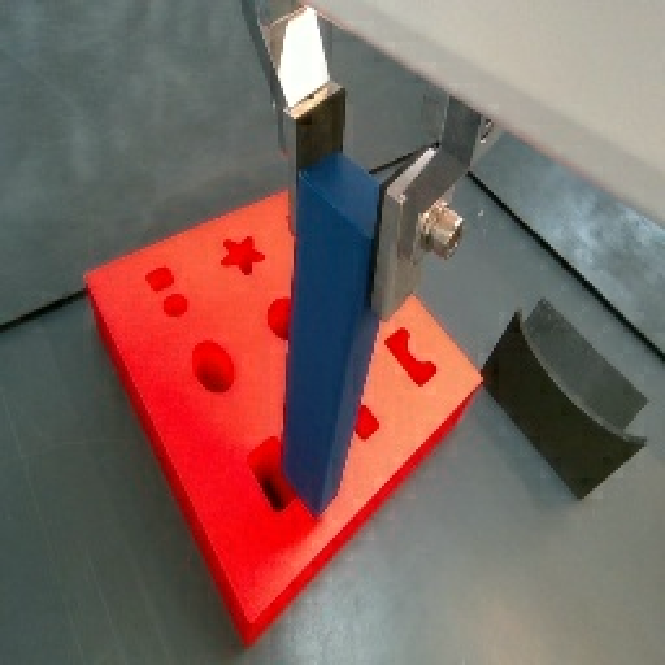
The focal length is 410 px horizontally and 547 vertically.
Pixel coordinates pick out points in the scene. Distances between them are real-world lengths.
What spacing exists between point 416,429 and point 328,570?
98mm

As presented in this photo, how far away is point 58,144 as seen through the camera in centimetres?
33.5

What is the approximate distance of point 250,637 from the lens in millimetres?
239

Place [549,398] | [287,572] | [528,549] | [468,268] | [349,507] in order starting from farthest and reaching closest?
[468,268] > [549,398] > [528,549] > [349,507] > [287,572]

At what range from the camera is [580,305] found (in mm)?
502

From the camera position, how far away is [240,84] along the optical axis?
426 mm

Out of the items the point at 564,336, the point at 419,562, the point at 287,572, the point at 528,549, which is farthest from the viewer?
the point at 564,336

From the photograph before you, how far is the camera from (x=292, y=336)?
7.34 inches

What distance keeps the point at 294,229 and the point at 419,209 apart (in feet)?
0.183

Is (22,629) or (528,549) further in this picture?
(528,549)

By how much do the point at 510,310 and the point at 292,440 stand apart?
341mm

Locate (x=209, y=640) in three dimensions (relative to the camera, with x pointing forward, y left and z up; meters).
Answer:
(0.249, 0.071, -0.142)

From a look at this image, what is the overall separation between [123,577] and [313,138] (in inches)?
9.37

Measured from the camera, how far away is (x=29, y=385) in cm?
30.9

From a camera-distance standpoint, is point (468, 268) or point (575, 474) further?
point (468, 268)

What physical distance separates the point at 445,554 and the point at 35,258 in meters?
0.373

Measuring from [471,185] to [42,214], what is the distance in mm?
529

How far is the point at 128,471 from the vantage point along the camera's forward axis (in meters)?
0.291

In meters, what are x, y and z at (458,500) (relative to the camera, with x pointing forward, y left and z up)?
(0.332, -0.110, -0.101)

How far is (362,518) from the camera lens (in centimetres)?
28.4

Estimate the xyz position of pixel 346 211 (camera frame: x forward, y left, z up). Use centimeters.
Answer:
(13.6, -0.7, 3.1)

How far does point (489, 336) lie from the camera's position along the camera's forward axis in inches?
17.30

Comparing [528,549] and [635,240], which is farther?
[635,240]
